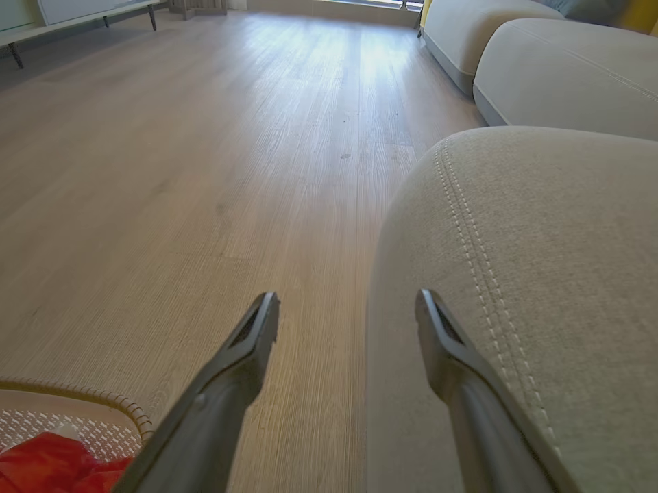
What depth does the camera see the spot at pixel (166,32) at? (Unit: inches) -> 77in
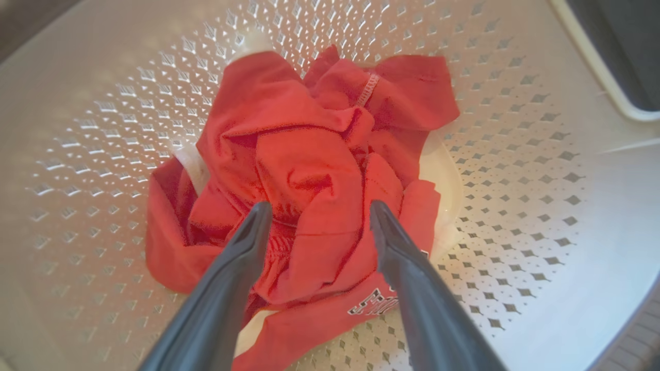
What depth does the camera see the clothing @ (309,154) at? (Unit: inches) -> 5in
